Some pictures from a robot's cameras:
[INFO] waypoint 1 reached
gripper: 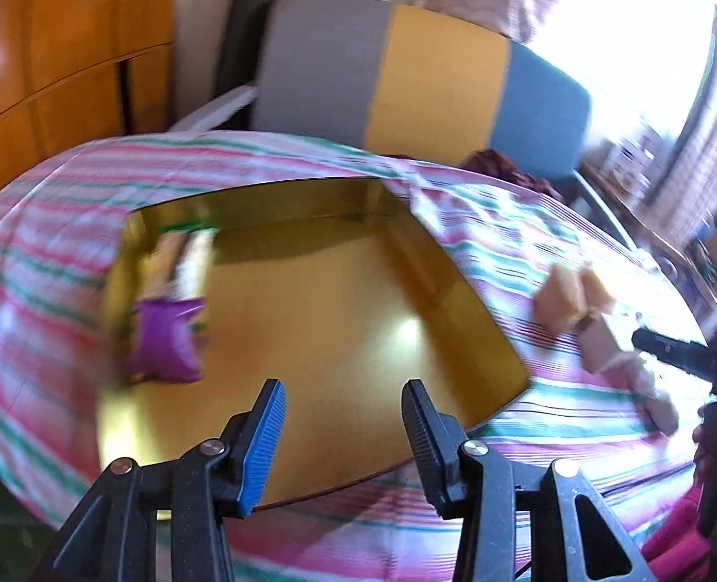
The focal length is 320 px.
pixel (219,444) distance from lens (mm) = 72
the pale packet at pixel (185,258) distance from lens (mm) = 246
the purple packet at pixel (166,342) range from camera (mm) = 188
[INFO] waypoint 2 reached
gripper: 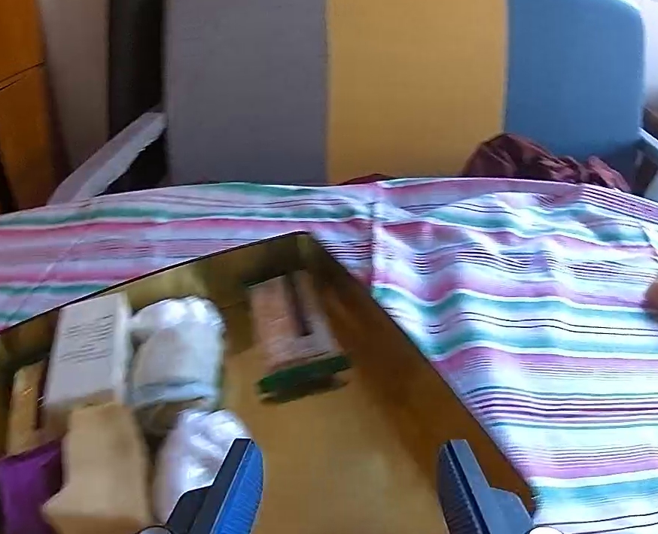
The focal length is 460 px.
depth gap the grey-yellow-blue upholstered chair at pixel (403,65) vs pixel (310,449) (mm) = 643
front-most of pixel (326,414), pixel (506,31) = pixel (326,414)
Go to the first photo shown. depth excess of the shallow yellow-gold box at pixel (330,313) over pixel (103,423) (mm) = 150
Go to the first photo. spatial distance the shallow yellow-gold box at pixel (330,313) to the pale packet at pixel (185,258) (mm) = 137
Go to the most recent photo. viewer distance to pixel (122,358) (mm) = 268
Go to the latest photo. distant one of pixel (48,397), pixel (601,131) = pixel (601,131)
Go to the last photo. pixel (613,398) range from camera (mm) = 283
